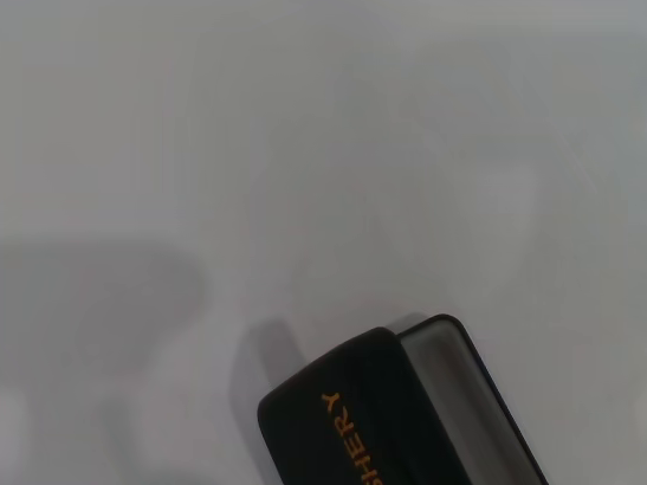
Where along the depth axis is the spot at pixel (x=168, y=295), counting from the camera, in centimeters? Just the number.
26
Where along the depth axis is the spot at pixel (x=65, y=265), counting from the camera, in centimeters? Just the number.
26
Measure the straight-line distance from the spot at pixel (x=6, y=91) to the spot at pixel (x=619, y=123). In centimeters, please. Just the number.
24
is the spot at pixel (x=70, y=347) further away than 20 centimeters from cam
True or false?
True.
